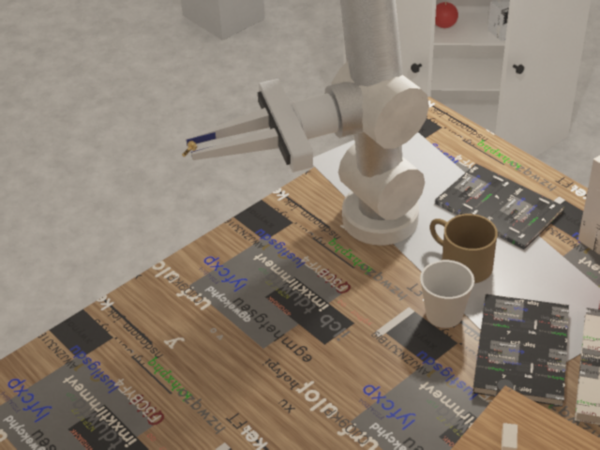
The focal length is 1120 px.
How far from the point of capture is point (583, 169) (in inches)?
129.86

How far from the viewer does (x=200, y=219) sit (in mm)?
3192

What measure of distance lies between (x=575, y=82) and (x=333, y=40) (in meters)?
0.922

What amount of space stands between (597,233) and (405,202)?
316 millimetres

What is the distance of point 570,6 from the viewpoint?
302.9 centimetres

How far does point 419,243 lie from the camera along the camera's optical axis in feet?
6.128

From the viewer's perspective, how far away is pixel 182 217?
10.498ft

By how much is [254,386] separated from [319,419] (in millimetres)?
114

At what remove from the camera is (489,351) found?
5.487 feet

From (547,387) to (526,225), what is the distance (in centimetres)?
34.9

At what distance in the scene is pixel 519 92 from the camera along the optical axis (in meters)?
3.089

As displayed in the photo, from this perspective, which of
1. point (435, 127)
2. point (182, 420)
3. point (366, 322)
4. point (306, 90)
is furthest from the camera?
point (306, 90)

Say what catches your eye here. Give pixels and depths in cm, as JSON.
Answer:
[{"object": "book", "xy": [523, 348], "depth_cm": 167.4}]

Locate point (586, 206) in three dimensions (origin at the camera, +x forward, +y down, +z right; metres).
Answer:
(1.806, -0.030, 0.464)

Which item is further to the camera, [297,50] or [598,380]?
[297,50]

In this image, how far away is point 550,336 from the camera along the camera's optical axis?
1.690m

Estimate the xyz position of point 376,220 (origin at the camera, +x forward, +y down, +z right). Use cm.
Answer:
(186.0, -0.7, 12.7)

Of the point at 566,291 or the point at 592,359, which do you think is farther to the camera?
the point at 566,291
